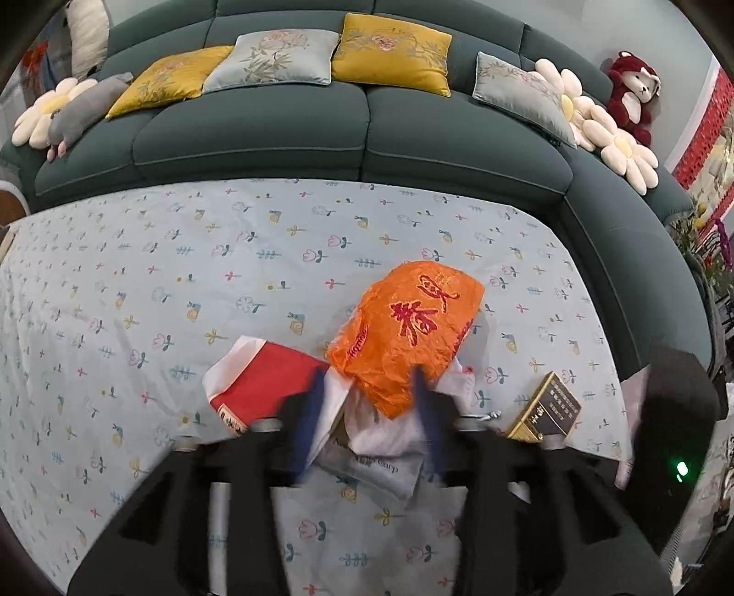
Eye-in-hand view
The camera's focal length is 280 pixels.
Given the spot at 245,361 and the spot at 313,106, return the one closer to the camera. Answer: The spot at 245,361
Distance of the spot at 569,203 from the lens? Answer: About 0.711 m
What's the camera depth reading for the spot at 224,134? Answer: About 0.563 m
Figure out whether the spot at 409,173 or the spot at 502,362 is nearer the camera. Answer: The spot at 502,362
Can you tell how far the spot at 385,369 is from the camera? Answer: About 0.159 m
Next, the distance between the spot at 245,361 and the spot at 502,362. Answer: About 0.209 m
